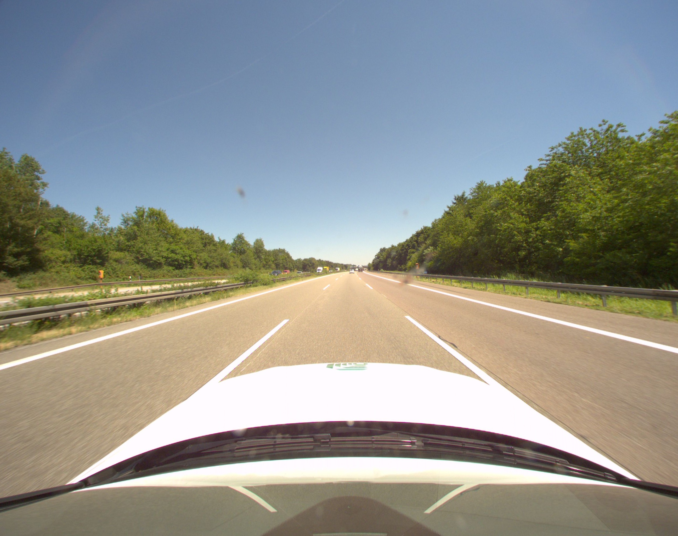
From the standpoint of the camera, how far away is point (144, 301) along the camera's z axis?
33.4 ft

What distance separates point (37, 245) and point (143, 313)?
1194 inches

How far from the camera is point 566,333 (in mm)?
5655

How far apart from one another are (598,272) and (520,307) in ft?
26.2

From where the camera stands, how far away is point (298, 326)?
6904 mm

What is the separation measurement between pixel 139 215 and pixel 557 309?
2094 inches

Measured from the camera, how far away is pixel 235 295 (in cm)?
1605

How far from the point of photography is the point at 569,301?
10382mm

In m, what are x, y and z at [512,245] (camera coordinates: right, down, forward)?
(14.10, -1.70, 21.25)

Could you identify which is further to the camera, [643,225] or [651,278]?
[643,225]

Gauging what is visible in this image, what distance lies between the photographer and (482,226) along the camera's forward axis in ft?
92.5

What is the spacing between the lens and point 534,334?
18.5 ft

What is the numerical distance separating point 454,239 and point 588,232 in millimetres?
15888

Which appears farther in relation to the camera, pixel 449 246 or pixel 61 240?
pixel 61 240

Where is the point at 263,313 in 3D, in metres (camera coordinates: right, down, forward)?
(-2.82, 1.64, 8.91)

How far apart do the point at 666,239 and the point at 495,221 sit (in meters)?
13.4

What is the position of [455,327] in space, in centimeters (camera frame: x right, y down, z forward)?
(281, 152, 638)

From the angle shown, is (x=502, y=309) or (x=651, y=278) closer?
(x=502, y=309)

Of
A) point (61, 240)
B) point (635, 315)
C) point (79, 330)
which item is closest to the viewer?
point (79, 330)

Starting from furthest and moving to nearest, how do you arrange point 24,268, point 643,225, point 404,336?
point 24,268 > point 643,225 > point 404,336

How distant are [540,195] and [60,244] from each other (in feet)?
169

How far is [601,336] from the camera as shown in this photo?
211 inches

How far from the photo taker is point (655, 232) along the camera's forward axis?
1192 cm
